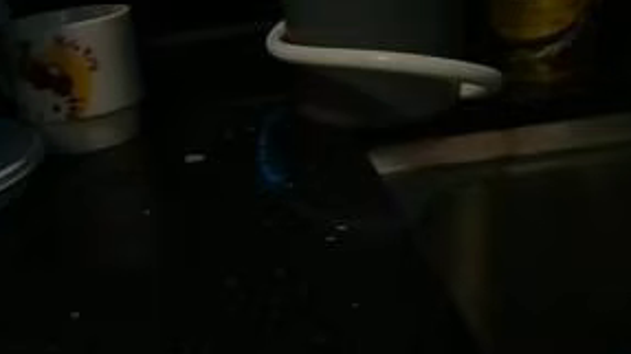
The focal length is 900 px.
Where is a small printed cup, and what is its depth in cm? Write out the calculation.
Location: (67, 60)
Endpoints: (12, 91), (138, 70)
Size in pixels = √((138 − 12)² + (91 − 70)²) = 128 px
Actual size ≈ 7.6 cm
Distance = focal length × actual size ÷ size in pixels = 900 × 7.6 ÷ 128 = 53.4 cm
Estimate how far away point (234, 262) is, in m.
0.379
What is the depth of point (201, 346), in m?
0.316
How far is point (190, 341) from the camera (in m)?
0.320
